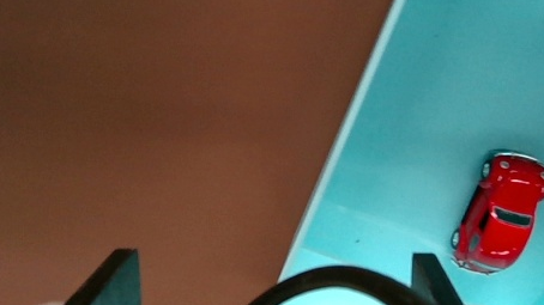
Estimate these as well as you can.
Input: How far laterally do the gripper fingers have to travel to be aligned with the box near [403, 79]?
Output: Right by 8.1 centimetres.
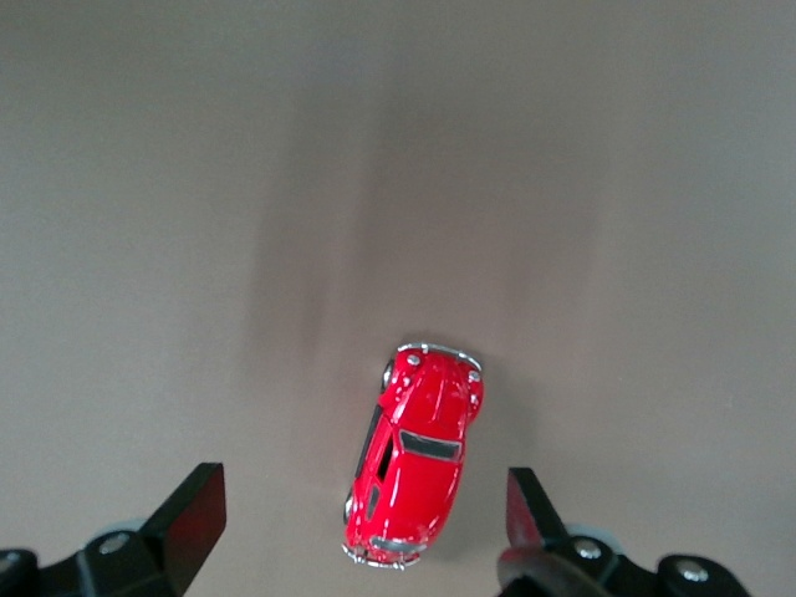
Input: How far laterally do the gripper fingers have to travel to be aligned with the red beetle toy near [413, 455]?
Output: Right by 1.6 centimetres.
